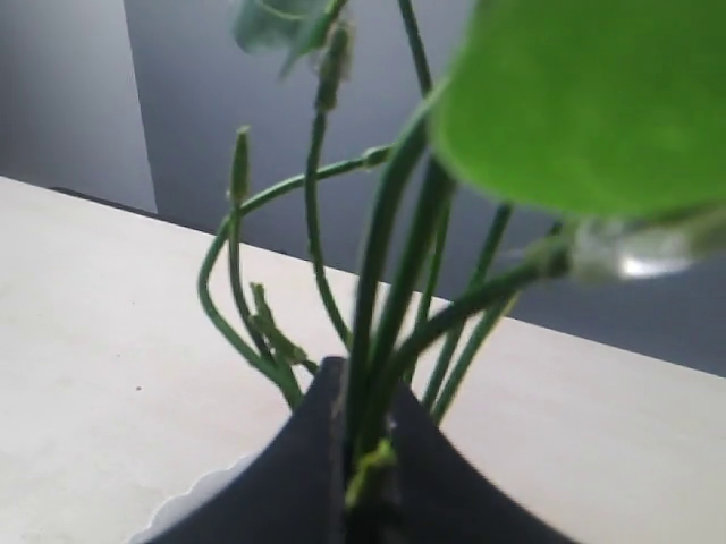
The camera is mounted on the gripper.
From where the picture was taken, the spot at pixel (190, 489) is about 25.9 centimetres away.
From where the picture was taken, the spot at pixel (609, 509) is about 26.1 centimetres away.
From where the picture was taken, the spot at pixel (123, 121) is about 98.1 centimetres away.
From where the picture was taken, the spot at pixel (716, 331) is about 66.6 centimetres away.
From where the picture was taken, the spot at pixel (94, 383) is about 31.8 centimetres away.
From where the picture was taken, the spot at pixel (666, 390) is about 33.7 centimetres away.
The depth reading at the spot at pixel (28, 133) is 109.2 centimetres.
